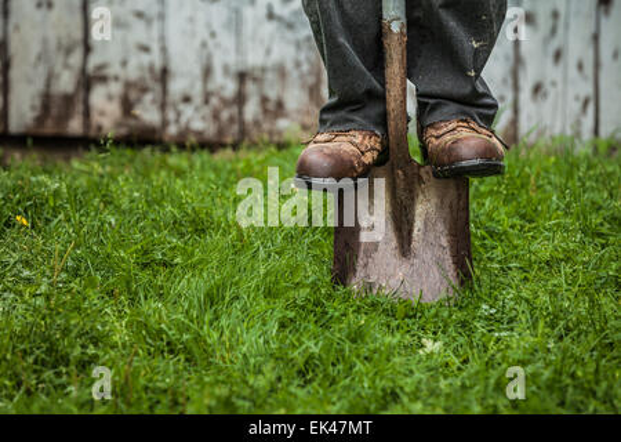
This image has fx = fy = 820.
What's the distance to the shovel blade from the camera position? A rough figure will do. Reply in plain English.
Answer:
About 1.4 metres from the camera.
In this picture, how far from the camera is the pair of work boots? A rough figure will do. Reply in plain English.
Answer:
It's about 1.4 metres away.
How long does the pair of work boots measure from end to end? A rough figure will do. Reply in plain English.
Answer:
About 0.3 metres, I think.
